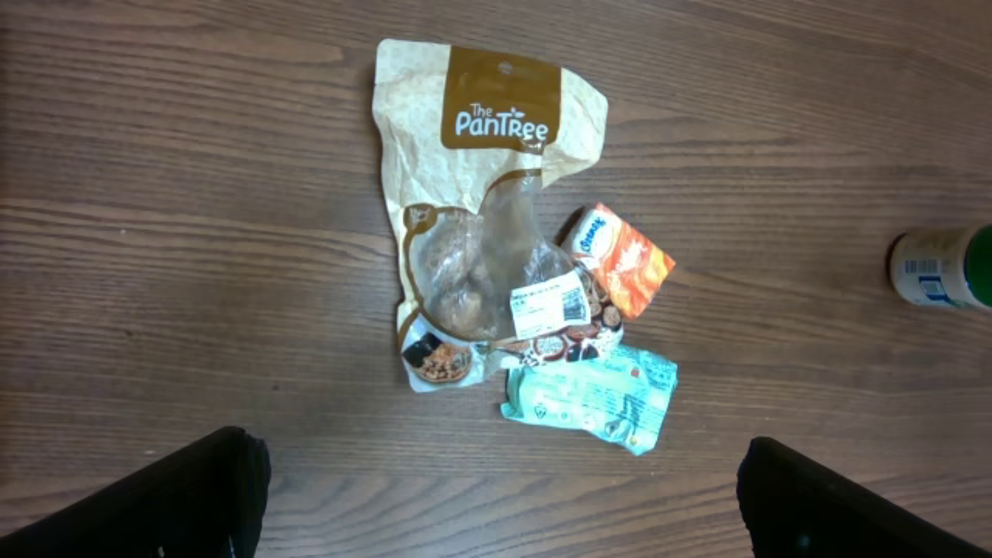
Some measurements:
Taking error as where the robot ended minus where it should be, in image x increasing rightward: if it should be at the white barcode label at (549,304) but ended at the small bottle at (941,256), is the error positive or negative?
A) negative B) positive
B)

If the small bottle at (941,256) were shoved straight toward the white barcode label at (549,304), which way would it slide in the camera's view, left or right?
A) right B) left
B)

Cropping slivers off the image's upper edge, which object is lost sooner, the small bottle at (941,256) or the teal wrapper at (600,396)?
A) the teal wrapper B) the small bottle
B)

Cropping in from just one edge, from which edge, top or bottom, would the teal wrapper at (600,396) survive longer than the small bottle at (941,256)?
A) top B) bottom
A)

